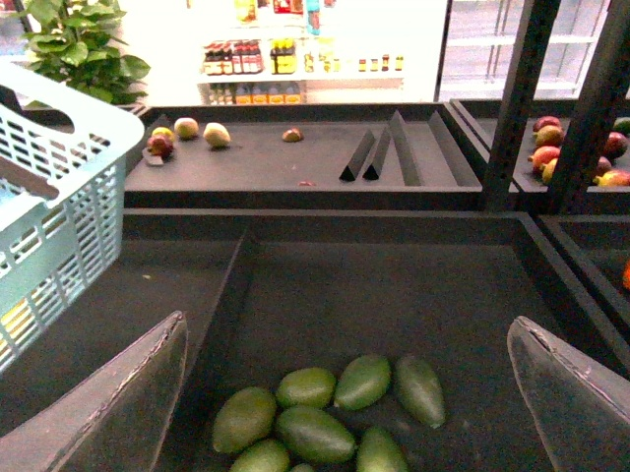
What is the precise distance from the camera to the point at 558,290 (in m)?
0.659

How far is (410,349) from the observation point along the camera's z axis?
0.605 meters

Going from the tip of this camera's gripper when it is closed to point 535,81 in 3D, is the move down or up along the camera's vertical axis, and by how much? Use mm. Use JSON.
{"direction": "up", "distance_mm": 303}

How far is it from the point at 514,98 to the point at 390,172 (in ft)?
1.542

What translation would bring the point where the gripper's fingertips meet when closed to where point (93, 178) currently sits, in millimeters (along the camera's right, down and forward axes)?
(-217, -81, 266)

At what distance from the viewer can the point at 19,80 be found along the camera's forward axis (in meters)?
0.387

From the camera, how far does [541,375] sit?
8.7cm

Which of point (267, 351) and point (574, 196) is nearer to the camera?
point (267, 351)

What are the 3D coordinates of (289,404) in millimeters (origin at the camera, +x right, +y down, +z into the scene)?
(-34, 217, 516)

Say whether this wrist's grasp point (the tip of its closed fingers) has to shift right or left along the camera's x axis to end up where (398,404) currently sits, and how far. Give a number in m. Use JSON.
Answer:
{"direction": "right", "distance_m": 0.104}

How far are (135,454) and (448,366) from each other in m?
0.570

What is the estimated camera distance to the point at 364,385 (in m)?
0.520

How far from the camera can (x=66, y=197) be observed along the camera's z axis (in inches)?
13.55

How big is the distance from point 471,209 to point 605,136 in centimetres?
28.4

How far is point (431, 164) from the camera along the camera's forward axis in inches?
45.98

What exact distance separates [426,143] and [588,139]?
622 millimetres

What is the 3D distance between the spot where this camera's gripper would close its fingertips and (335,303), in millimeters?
609

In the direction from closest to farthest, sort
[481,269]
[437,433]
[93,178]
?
[93,178]
[437,433]
[481,269]

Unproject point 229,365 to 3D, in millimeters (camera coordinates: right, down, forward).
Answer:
(-129, 188, 588)

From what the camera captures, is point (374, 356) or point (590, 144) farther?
point (590, 144)

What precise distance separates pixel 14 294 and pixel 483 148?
107.7cm

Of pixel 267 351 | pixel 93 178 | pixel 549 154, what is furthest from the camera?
pixel 549 154

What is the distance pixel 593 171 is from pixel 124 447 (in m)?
0.919

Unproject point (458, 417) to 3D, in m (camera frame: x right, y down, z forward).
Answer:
(0.187, 0.232, 0.509)

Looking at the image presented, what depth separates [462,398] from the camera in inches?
20.93

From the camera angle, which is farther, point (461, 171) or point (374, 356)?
point (461, 171)

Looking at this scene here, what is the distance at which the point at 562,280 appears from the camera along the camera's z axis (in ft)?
2.134
